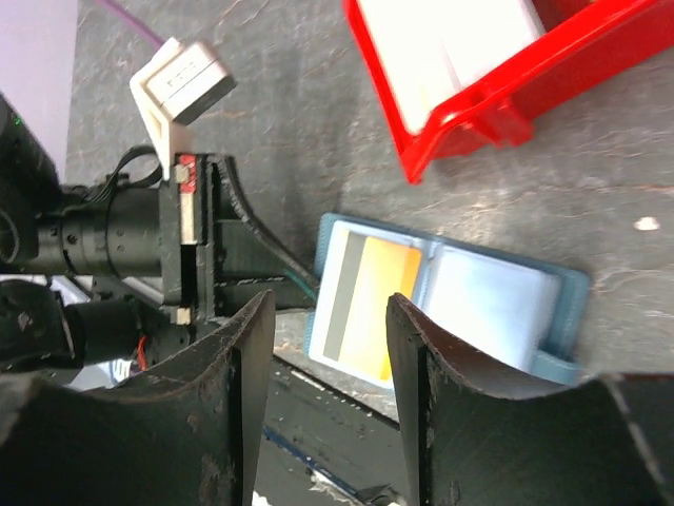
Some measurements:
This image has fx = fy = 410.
Q: what is distance of the spot at pixel (281,421) to the camera
In cm, please. Digits only.
A: 32.3
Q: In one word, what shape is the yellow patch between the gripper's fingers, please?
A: Rectangular
Q: Depth check: which is nearer the camera, the spot at pixel (451,388) or the spot at pixel (572,273)?
A: spot at pixel (451,388)
Q: Which has more distance from the camera: the spot @ (495,300) or the spot at pixel (245,19)?
A: spot at pixel (245,19)
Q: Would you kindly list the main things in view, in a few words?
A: Gripper fingers, robot parts, two containers, grey surface
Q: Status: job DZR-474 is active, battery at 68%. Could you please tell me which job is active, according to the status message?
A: The active job is DZR-474.
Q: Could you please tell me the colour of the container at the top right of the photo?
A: Bright red
